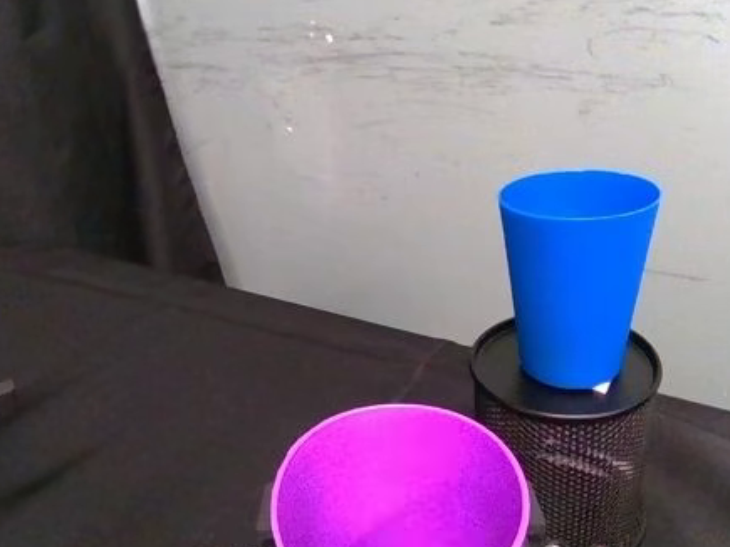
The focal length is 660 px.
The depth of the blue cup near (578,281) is 258 mm.
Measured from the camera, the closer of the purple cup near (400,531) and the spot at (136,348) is the purple cup near (400,531).
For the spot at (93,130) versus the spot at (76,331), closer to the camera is the spot at (76,331).
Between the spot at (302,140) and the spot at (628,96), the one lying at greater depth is the spot at (302,140).
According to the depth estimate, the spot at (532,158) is 699 mm from the camera.
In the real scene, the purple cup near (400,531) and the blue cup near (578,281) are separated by 133 mm, point to point.
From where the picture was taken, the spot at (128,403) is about 475 mm away.
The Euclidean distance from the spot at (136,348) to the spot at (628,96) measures 494 mm.
